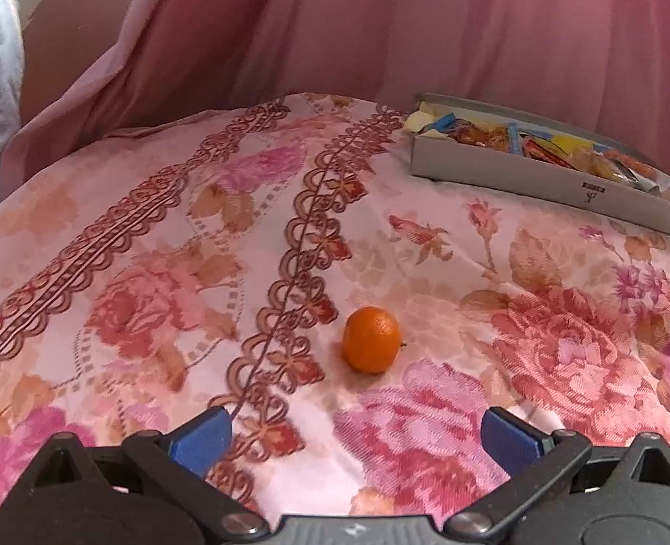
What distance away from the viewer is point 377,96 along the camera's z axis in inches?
24.28

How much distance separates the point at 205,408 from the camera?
174mm

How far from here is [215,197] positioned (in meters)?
0.31

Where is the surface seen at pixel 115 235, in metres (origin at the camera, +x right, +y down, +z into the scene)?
(-0.176, -0.034, 0.278)

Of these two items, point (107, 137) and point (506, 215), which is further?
point (107, 137)

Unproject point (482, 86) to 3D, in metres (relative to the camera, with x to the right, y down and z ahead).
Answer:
(0.240, -0.318, 0.569)

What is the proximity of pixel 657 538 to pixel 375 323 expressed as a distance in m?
0.17

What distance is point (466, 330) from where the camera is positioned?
9.39 inches

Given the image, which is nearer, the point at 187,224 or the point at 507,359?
the point at 507,359

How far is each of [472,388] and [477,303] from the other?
2.79 inches

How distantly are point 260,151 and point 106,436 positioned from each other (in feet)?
0.98

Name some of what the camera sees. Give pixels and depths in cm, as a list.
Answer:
- floral bedspread [143,276]: 24.5 cm

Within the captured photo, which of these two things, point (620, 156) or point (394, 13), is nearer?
point (620, 156)

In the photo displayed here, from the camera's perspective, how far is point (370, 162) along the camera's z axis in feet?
1.12

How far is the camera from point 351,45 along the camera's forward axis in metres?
0.53

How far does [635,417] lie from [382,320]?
0.19 meters

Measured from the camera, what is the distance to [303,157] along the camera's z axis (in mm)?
312

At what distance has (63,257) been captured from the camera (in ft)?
0.81
